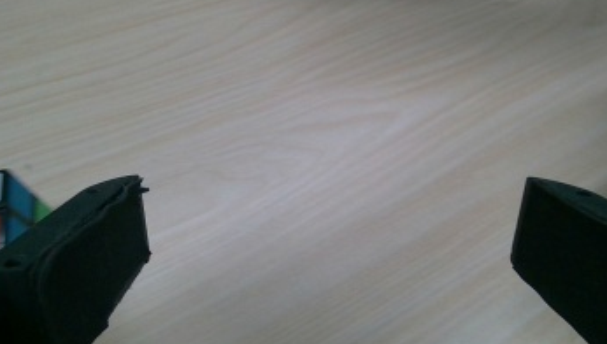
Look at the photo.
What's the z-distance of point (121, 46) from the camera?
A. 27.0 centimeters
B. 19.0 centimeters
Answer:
A.
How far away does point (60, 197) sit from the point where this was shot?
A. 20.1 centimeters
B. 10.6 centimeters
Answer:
A.
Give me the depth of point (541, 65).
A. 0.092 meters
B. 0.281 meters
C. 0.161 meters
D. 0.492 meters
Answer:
B.
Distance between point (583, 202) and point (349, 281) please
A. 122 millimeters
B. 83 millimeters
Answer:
A.
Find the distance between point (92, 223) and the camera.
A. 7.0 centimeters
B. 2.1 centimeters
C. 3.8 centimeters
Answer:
A.
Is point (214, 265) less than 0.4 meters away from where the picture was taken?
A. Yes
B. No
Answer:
A.
